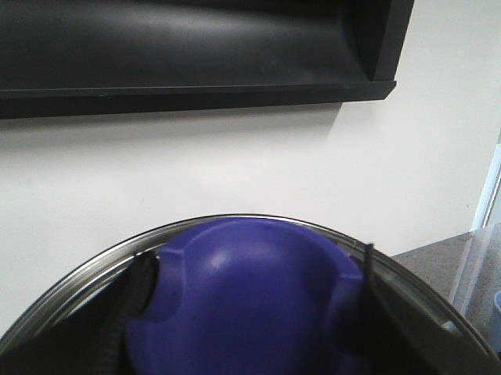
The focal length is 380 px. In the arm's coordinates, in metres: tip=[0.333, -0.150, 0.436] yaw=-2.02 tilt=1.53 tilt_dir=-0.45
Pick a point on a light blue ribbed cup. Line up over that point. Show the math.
Light blue ribbed cup: pixel (495, 330)
Spot straight below the gripper: (249, 281)
Gap right in the picture ≈ 0.297 m
Gap up in the picture ≈ 0.233 m (measured in the arm's xy plane; from this camera angle, the point appears below the landing spot)
Picture right, in the arm's axes = (cos(yaw), sin(yaw)) = (cos(-2.02), sin(-2.02)) = (-0.434, -0.901)
Picture up, in the arm's axes = (-sin(yaw), cos(yaw)) = (0.901, -0.434)
Move = gap right × picture right + gap up × picture up = 0.297 × (-0.434, -0.901) + 0.233 × (0.901, -0.434) = (0.081, -0.369) m
New position = tip + move = (0.333, -0.150) + (0.081, -0.369) = (0.414, -0.519) m
Length of the move = √(0.081² + (-0.369)²) = 0.378 m
Lined up to begin with (within 0.02 m)? 0.378 ≥ 0.02, so no
